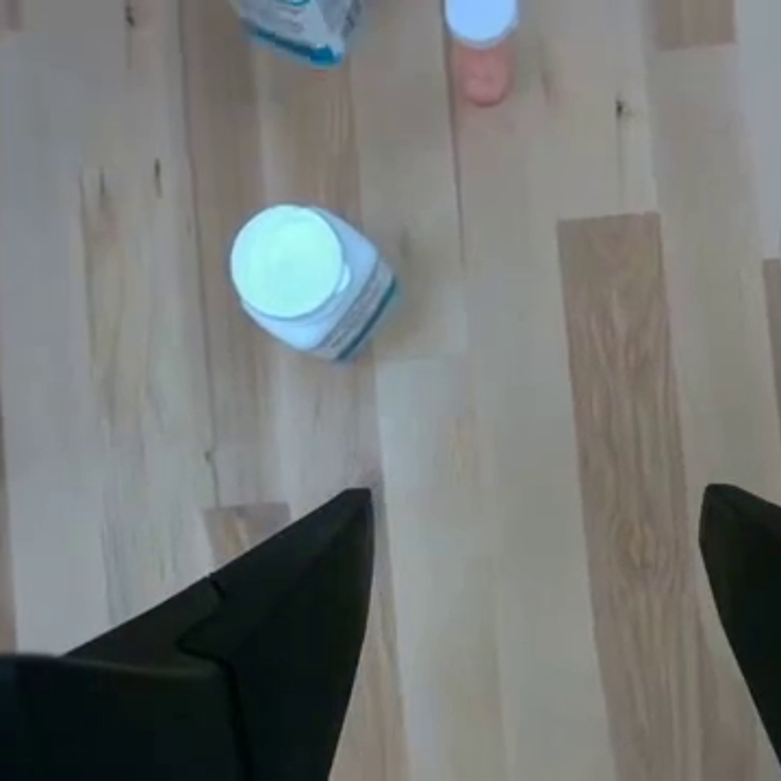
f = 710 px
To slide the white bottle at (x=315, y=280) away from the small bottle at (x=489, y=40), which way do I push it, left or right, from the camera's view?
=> left
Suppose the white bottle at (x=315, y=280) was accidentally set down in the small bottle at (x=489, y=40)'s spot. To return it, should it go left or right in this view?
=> left
